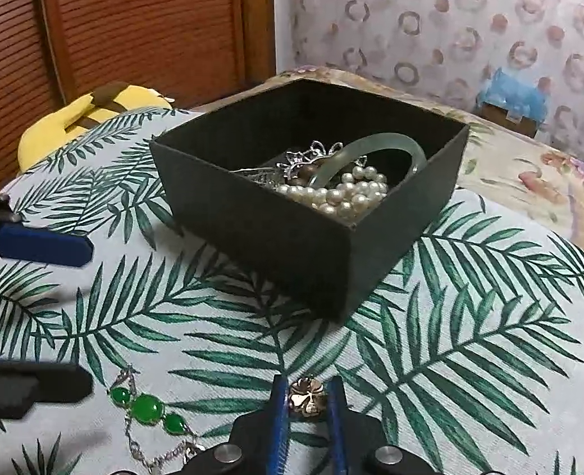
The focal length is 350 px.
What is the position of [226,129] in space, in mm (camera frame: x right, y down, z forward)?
(-41, -70, 211)

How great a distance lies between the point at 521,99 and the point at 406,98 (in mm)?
818

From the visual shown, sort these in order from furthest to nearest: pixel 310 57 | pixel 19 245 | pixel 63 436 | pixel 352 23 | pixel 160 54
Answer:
pixel 310 57
pixel 352 23
pixel 160 54
pixel 19 245
pixel 63 436

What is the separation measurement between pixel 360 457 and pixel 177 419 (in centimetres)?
7.7

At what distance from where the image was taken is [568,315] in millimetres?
141

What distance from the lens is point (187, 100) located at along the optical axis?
1.12 metres

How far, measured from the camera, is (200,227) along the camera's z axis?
0.19m

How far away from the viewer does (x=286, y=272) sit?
0.495ft

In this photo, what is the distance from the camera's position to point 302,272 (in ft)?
0.46

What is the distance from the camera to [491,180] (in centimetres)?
79.3

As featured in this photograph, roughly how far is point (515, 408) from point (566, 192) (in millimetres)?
992

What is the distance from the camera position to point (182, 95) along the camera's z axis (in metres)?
1.09

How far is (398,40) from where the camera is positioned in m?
1.71

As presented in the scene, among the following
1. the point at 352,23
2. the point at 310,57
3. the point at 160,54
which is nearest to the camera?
the point at 160,54

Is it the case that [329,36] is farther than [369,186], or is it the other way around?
[329,36]

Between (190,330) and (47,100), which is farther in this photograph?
(47,100)

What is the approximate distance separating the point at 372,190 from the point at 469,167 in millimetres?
817

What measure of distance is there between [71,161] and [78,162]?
0.02 meters

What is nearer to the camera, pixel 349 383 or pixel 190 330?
pixel 349 383

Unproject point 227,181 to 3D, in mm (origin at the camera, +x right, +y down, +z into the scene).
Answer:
(-27, -24, 142)

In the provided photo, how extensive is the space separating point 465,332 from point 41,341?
218 millimetres

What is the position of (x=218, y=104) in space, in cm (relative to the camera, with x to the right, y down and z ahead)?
(-24.0, -44.1, 106.2)

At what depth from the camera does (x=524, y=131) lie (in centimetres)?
138.8
